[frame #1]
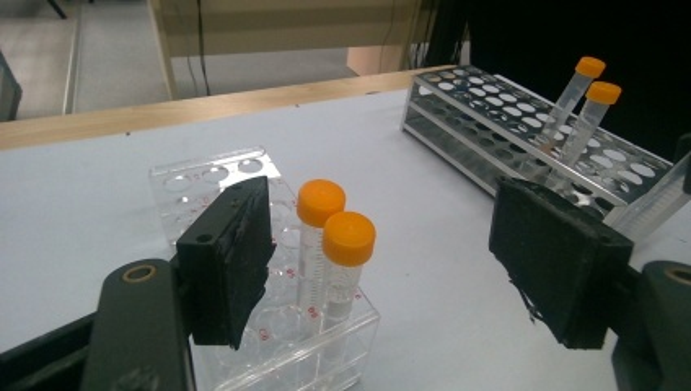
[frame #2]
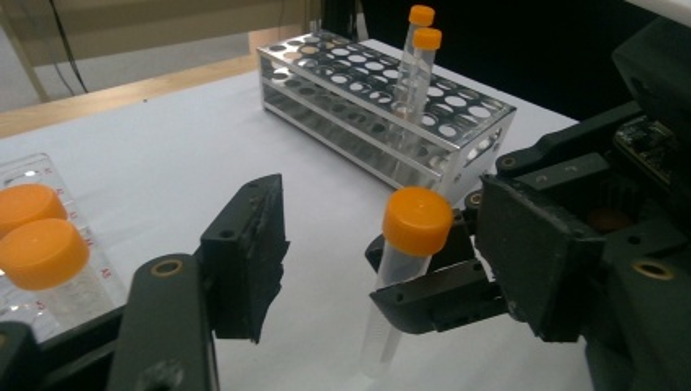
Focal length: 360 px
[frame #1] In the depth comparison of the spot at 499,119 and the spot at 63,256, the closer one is the spot at 63,256.
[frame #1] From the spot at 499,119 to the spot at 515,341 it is 199 millimeters.
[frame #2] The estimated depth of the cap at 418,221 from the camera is 105 millimeters.
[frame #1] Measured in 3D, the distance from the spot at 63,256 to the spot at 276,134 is 228 millimeters.
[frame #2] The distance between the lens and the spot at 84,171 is 311 millimeters.
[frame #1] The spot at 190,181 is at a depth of 227 millimeters.
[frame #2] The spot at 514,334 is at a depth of 228 millimeters.
